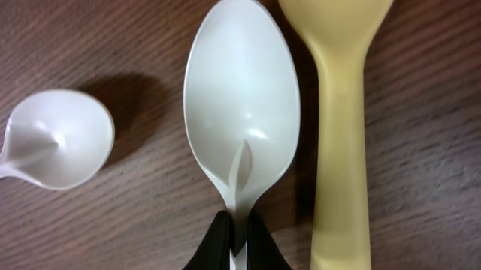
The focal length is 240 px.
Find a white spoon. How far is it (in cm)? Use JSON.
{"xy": [243, 113], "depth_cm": 8.3}
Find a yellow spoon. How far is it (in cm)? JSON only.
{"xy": [334, 23], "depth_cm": 6.9}
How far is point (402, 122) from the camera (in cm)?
8.1
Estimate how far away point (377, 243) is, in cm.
9.3
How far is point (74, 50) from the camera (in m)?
0.093
